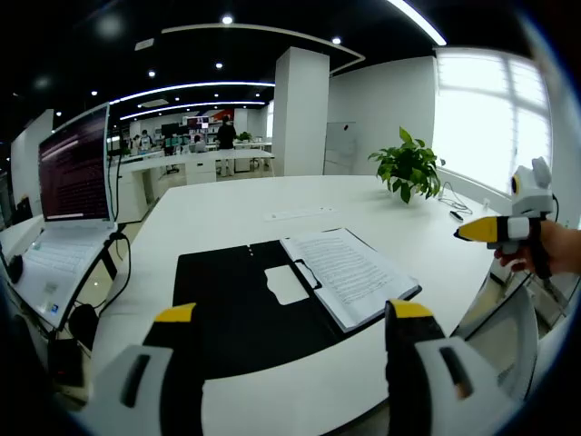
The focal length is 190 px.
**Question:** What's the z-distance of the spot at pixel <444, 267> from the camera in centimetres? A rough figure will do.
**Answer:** Around 40 centimetres

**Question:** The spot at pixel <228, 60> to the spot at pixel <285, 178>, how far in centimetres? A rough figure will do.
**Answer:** Around 391 centimetres

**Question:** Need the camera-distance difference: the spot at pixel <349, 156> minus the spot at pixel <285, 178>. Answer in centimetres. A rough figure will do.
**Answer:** Around 221 centimetres

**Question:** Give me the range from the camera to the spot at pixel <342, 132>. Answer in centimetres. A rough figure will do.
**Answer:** Around 326 centimetres

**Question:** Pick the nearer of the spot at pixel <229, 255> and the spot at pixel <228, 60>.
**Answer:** The spot at pixel <229, 255>

